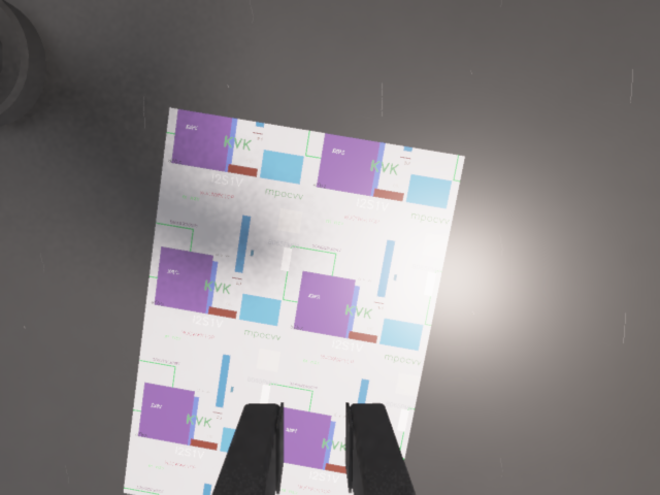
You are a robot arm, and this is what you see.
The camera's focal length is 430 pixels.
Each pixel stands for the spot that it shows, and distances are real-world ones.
- Between the point at x=187, y=73 and the point at x=86, y=80, what's the distance?
- ~7.3 centimeters.
- The point at x=133, y=86 and the point at x=505, y=126: distance?
- ~26.2 centimeters.
- Tell me how far into the scene the point at x=505, y=126 sits, measured from the camera.
- ~29.7 centimeters.
- Checking: how far is the point at x=30, y=225 from the point at x=12, y=105?
- ~8.4 centimeters.
- For this image, determine the depth of the point at x=12, y=105.
- ~29.3 centimeters.
